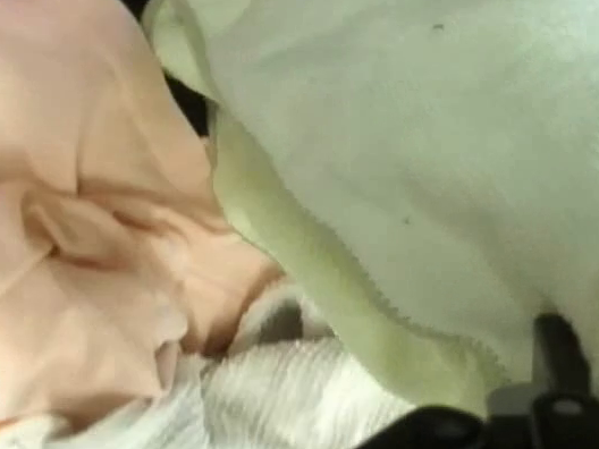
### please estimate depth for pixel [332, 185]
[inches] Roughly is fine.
Roughly 7in.

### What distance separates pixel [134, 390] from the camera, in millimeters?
Roughly 304mm.

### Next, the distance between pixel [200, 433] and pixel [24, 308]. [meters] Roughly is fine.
Roughly 0.08m.

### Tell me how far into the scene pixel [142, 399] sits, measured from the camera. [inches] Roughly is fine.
Roughly 12in.

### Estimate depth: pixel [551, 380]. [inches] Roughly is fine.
Roughly 5in.

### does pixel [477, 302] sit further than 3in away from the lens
Yes.

